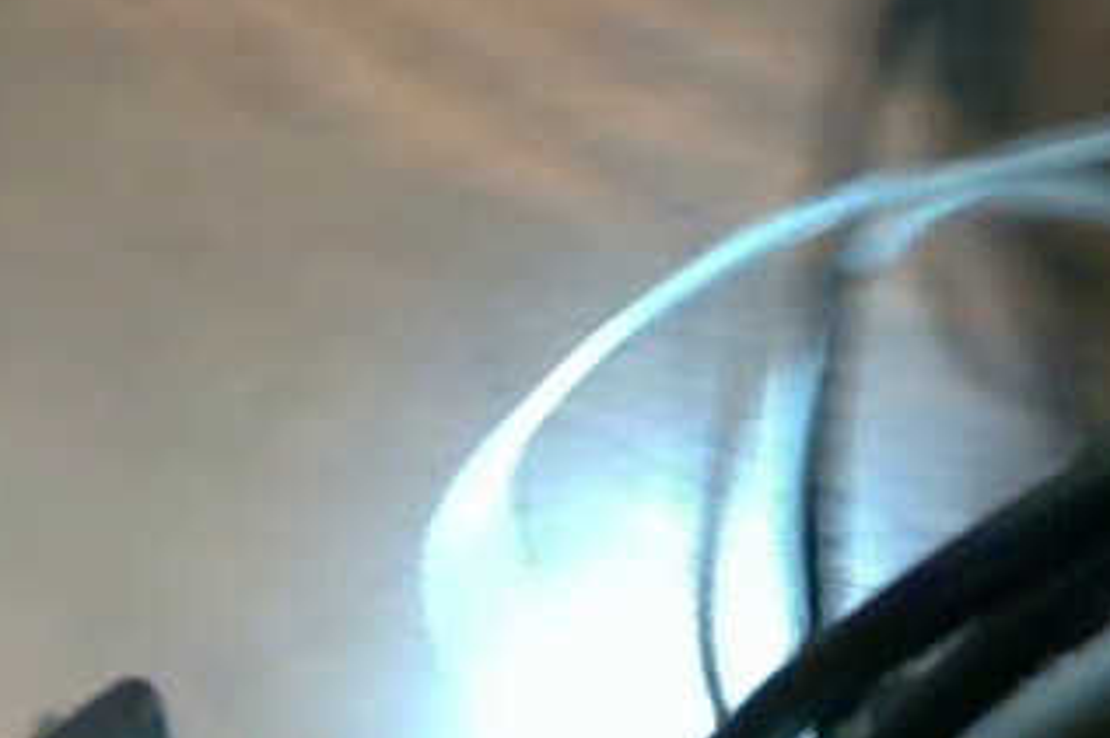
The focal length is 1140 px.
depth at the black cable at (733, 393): 18 cm
